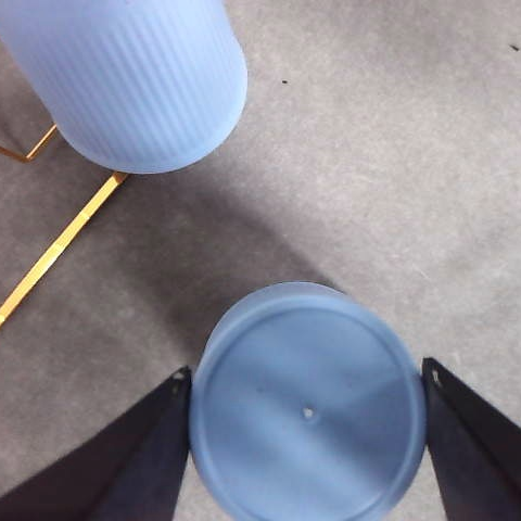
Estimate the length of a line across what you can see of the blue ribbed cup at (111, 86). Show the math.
Physical size ≈ 7.9 cm
Edges: (33, 86), (245, 86)
Size in pixels = 245 - 33 = 212 px
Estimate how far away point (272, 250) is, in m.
0.250
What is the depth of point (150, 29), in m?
0.147
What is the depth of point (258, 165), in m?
0.255
